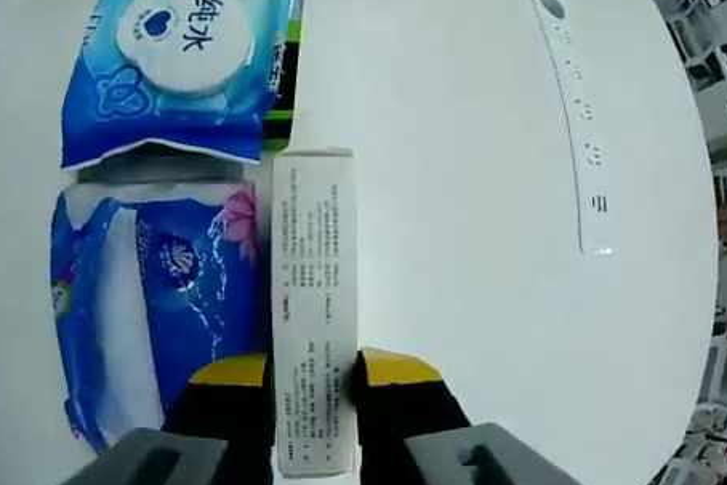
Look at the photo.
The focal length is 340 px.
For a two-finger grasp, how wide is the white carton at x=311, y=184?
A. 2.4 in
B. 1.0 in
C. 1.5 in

B

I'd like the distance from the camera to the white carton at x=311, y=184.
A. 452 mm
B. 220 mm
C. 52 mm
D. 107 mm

D

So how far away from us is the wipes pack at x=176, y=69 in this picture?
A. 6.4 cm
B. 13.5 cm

B

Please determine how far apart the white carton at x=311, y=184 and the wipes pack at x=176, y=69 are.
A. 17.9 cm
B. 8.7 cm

B

